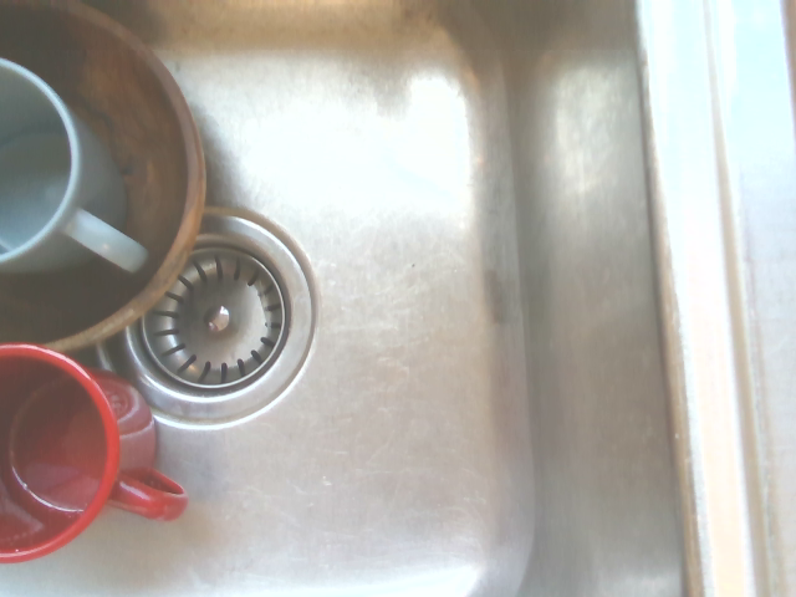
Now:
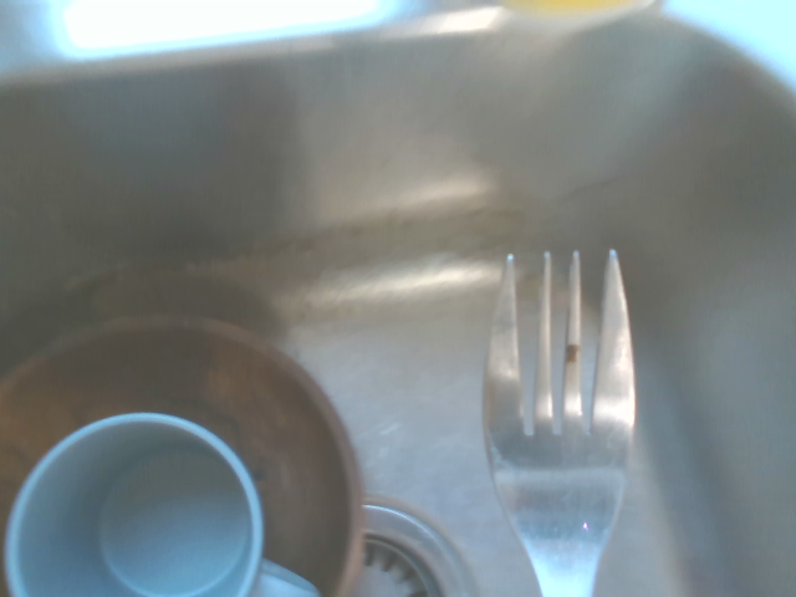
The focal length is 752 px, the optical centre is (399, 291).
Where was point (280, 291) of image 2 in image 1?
[164, 3]
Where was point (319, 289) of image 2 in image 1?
[203, 5]
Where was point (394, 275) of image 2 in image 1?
out of view
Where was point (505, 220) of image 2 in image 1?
out of view
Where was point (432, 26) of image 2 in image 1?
out of view
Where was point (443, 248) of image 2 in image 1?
out of view
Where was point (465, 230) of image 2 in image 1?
out of view
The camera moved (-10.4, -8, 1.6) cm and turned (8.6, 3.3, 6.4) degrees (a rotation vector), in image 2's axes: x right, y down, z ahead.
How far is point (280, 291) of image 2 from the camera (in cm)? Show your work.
In image 1: (164, 3)
Lens distortion: small
Corrected for the turn = (164, 3) rotated by (-8.6, -3.3, -6.4) degrees = (103, 151)
Parallax in x = 103 - 280 = -177 px
Pixels from centre = 103 - 399 = -296 px
Depth = (focal length * move right - pixels from centre * move ahead) / parallax = (752 * (-10.4) - (-296) * 1.6) / (-177) = (-7820.8 - (-473.6)) / (-177) = -7347.2 / (-177) = 41.5 cm
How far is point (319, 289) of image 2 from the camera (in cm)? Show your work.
In image 1: (203, 5)
Lens distortion: small
Corrected for the turn = (203, 5) rotated by (-8.6, -3.3, -6.4) degrees = (141, 149)
Parallax in x = 141 - 319 = -178 px
Pixels from centre = 141 - 399 = -258 px
Depth = (focal length * move right - pixels from centre * move ahead) / parallax = (752 * (-10.4) - (-258) * 1.6) / (-178) = (-7820.8 - (-412.8)) / (-178) = -7408 / (-178) = 41.6 cm
